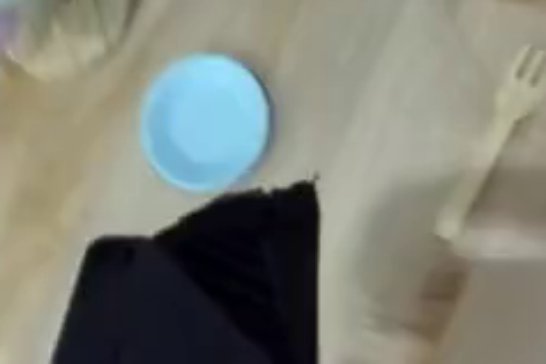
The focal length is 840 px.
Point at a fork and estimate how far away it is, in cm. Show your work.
Location: (521, 95)
Edges: (437, 235), (544, 52)
Span in the image = √((544 − 437)² + (235 − 52)²) = 212 px
True span ≈ 11.3 cm
Distance from the camera = focal length × true span / span in the image = 840 × 11.3 / 212 = 44.8 cm
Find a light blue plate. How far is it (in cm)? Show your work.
Location: (203, 109)
Edges: (205, 54), (205, 190)
Span in the image = 190 − 54 = 136 px
True span ≈ 8.0 cm
Distance from the camera = focal length × true span / span in the image = 840 × 8.0 / 136 = 49.4 cm
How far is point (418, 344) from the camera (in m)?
0.448
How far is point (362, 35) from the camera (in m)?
0.479
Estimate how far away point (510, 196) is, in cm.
44.5
